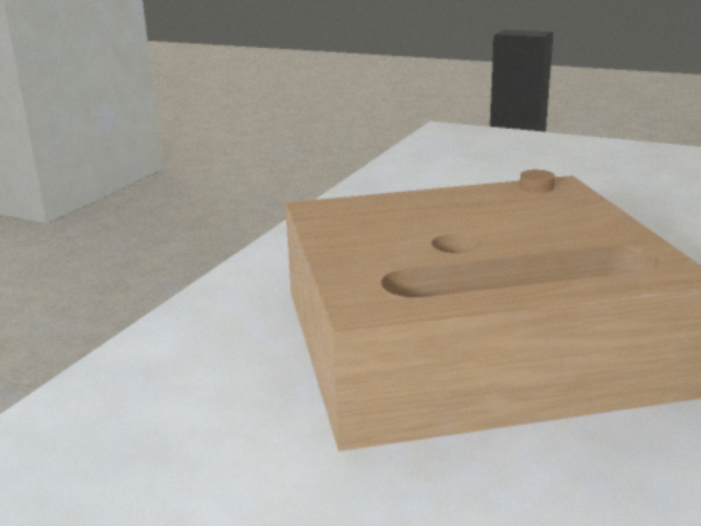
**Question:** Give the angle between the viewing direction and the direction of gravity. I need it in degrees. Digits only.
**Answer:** 66

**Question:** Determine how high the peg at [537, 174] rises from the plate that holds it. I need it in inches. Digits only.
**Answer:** 0.3

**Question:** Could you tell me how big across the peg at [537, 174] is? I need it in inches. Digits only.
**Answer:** 0.8

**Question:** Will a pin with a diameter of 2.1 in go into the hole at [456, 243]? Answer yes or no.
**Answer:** No.

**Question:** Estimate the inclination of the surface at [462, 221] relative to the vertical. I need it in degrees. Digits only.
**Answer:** 90

